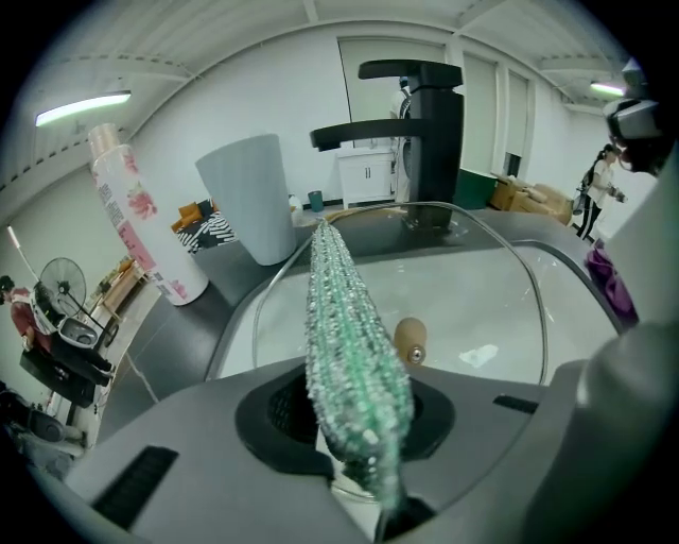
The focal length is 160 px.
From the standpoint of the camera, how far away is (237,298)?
148 mm

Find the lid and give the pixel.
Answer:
(488,299)

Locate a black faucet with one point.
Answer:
[424, 126]

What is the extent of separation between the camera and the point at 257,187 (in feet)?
0.372

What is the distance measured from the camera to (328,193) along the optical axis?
2389mm

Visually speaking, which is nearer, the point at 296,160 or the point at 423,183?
the point at 423,183

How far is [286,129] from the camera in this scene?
1.722m

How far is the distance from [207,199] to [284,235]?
11.189ft

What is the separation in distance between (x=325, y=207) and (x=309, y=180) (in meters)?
0.505

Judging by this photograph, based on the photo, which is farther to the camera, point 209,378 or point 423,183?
point 423,183

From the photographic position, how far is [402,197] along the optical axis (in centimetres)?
178.6

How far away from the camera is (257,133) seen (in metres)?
1.599

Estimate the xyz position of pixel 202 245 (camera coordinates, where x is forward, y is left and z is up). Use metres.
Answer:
(2.110, 2.228, 0.456)

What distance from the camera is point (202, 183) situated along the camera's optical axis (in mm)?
2060

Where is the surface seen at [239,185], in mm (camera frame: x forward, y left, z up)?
(103, 78, 69)

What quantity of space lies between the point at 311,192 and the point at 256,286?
2541 mm

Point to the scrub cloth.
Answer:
(346, 340)

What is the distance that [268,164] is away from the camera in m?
0.114

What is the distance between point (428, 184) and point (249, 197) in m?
0.179

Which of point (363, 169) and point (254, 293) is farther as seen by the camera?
point (363, 169)
